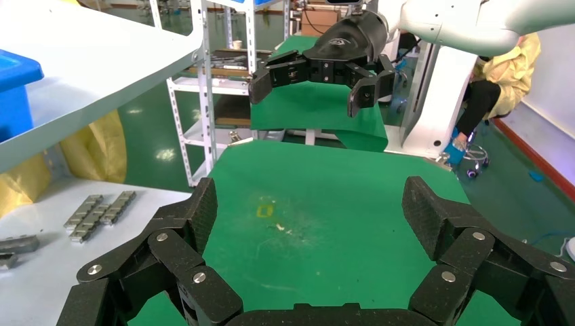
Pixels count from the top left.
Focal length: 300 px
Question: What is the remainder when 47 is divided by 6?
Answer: The remainder is 5.

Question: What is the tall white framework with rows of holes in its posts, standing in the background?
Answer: A shelving rack

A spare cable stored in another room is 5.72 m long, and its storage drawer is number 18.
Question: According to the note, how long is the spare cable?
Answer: The spare cable is 5.72 m long.

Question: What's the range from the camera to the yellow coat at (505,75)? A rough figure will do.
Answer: 76 in

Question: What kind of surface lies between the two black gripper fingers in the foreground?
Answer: It is a flat green surface with a few small marks on it.

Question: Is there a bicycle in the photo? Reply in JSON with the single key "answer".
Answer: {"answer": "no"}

